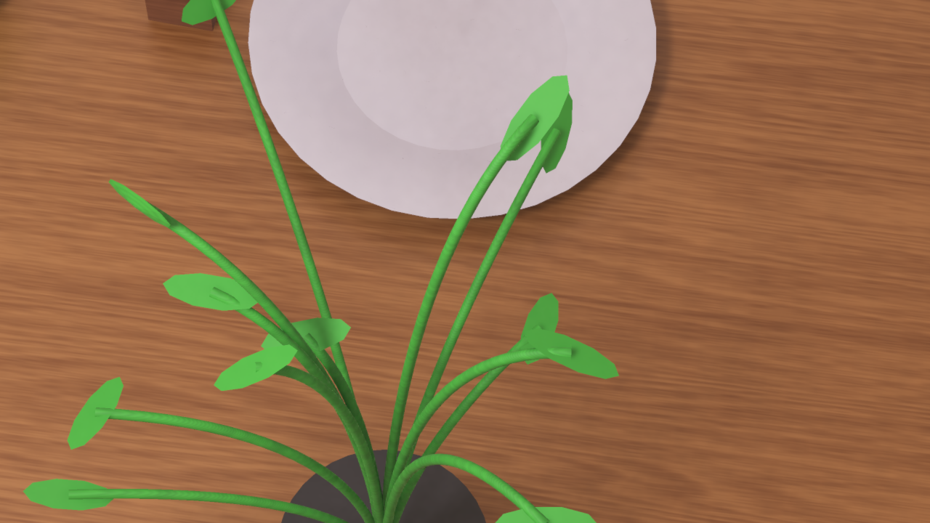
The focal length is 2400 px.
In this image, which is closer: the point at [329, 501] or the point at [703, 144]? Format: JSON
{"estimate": "point at [329, 501]"}
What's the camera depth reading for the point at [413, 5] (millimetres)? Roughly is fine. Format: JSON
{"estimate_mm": 1222}
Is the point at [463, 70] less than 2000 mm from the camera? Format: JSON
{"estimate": true}
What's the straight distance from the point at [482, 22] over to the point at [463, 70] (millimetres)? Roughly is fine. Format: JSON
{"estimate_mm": 29}
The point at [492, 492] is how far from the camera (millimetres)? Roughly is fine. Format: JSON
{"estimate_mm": 1118}
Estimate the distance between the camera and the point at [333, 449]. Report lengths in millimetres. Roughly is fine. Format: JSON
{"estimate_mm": 1125}
